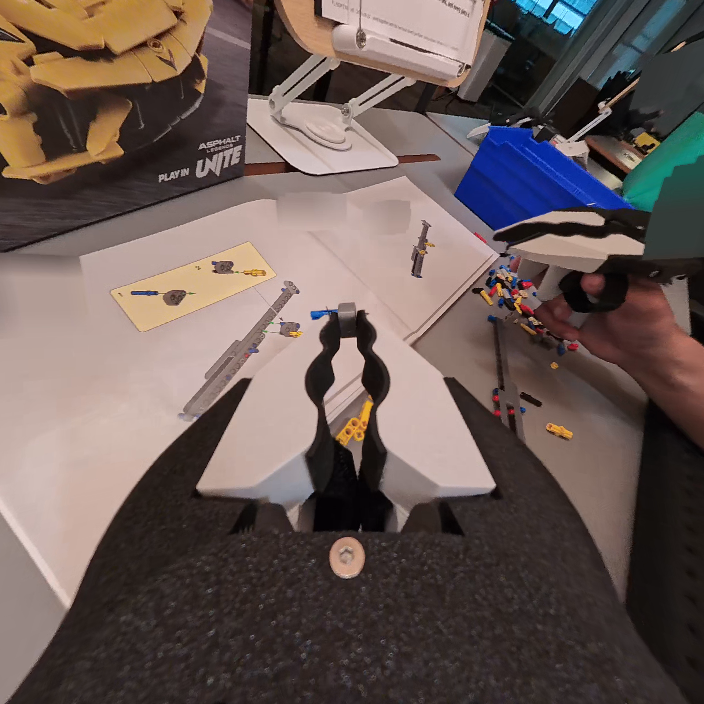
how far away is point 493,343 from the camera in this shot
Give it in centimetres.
33
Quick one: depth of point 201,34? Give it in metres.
0.20
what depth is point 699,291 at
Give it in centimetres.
102
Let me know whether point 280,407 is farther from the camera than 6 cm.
Yes.
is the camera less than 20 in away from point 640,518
Yes.
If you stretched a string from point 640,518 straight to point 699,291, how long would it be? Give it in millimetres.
1273
